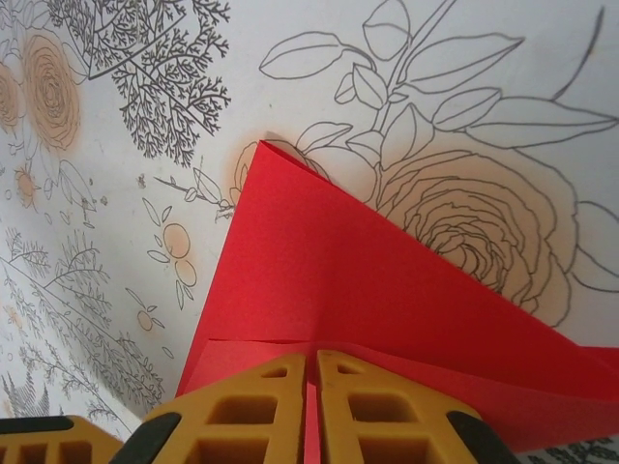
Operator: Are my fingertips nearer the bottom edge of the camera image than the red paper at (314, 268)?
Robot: Yes
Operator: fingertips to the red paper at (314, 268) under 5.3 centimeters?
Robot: Yes
